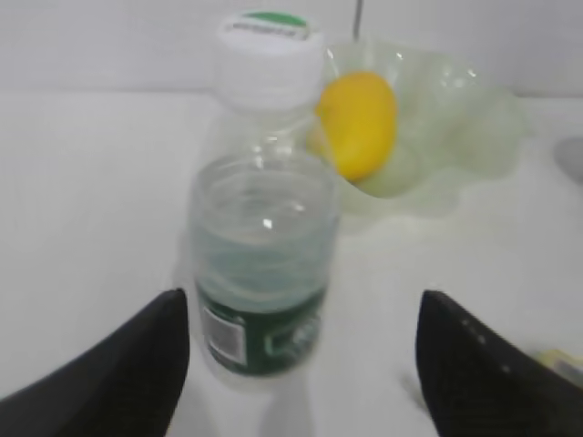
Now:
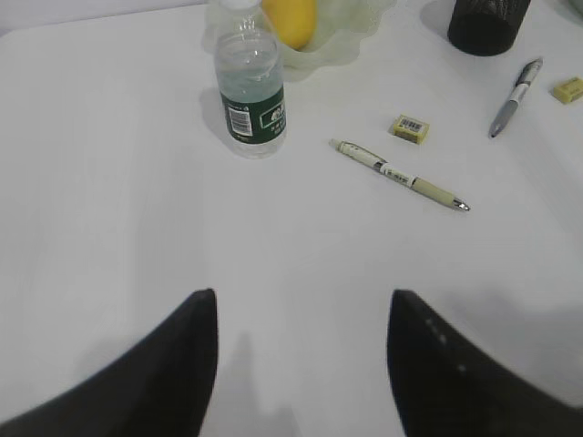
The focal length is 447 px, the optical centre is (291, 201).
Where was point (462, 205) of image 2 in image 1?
out of view
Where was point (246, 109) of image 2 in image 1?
[239, 321]
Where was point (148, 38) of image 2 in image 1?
[133, 127]
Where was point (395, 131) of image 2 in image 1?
hidden
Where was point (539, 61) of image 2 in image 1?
out of view
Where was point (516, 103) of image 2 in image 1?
out of view
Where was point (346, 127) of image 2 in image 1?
hidden
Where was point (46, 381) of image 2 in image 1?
out of view
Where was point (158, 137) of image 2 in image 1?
[79, 304]
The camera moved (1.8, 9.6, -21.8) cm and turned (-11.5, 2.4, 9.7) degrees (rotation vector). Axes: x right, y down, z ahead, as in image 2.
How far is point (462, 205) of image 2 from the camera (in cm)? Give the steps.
Match in image 1: out of view, so can't triangulate
Depth by eye ≈ 40.6 cm
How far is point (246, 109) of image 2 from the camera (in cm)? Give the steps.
Match in image 1: (239, 321)
Lens distortion: small
Corrected for the turn = (239, 321) rotated by (11.5, -2.4, -9.7) degrees = (235, 238)
Shift in y = 238 − 109 = 129 px
Pixels from centre = 238 − 201 = 37 px
Depth = (focal length × move down − pixels from centre × move ahead) / shift = (447 × 9.6 − 37 × (-21.8)) / 129 = (4291.2 − (-806.6)) / 129 = 5097.8 / 129 = 39.5 cm
